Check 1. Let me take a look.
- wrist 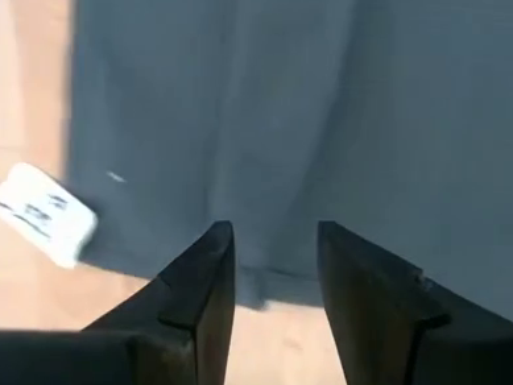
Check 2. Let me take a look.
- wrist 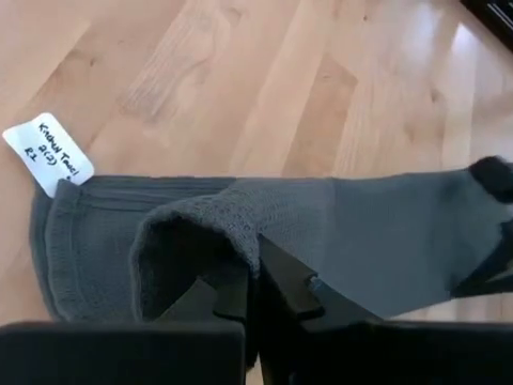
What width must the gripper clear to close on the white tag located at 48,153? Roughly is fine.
Close to 3 cm.

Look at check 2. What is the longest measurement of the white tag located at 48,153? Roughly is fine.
around 5 cm

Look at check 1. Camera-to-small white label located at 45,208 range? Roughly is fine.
22 cm, roughly.

